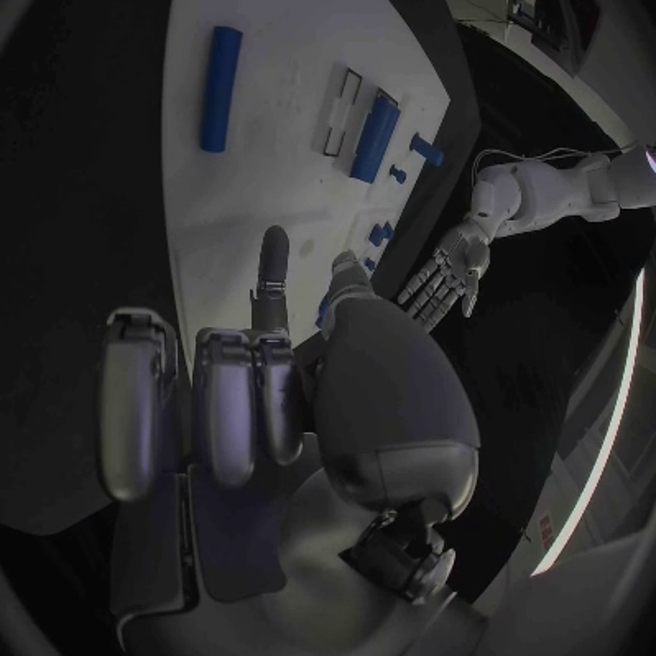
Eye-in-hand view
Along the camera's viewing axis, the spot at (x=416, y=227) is 51.8 cm out.
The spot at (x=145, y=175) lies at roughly 8.1 cm from the camera.
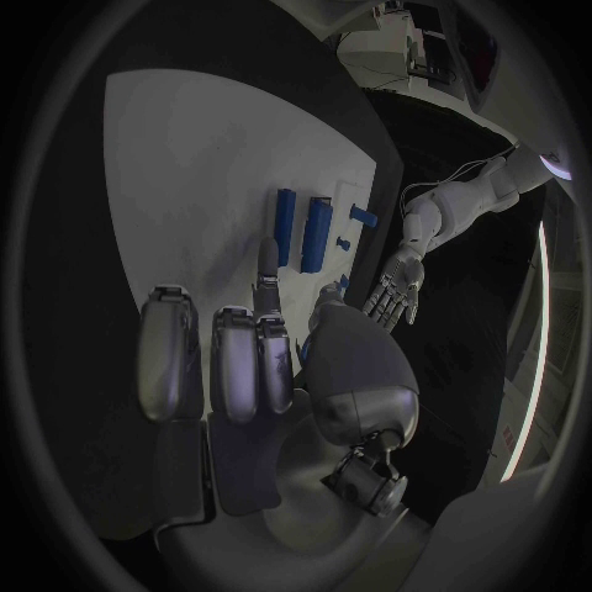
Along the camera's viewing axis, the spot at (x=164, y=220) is 8.2 cm out.
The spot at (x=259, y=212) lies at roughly 13.6 cm from the camera.
